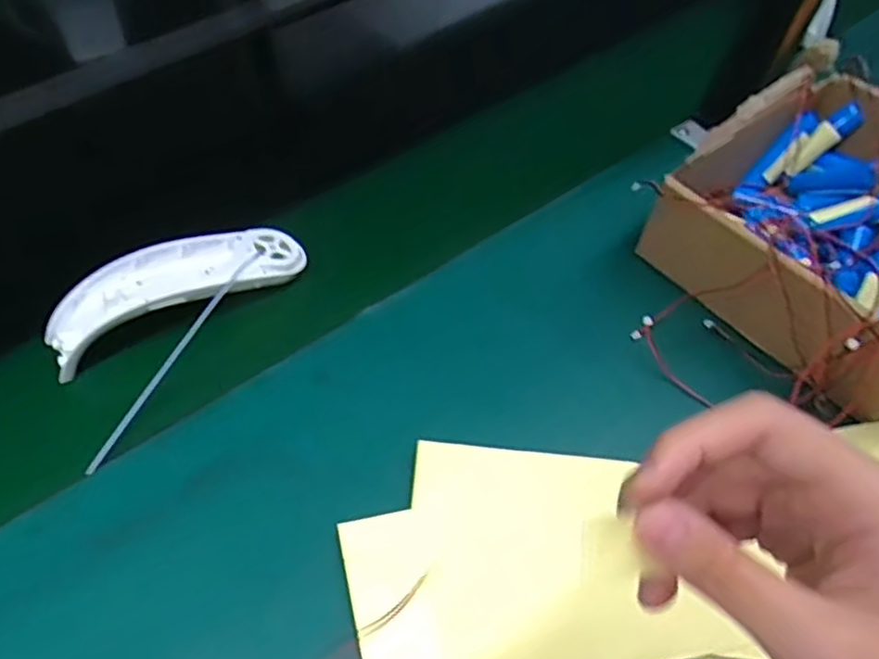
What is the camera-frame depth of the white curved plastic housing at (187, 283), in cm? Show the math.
Opposite edges: (44, 343), (285, 232)
True size across the view ≈ 19.6 cm
Apparent size = sqrt((285 - 44)^2 + (343 - 232)^2) = 265 px
Focal length ≈ 650 px
Depth = focal length * true size / apparent size = 650 * 19.6 / 265 = 48.1 cm
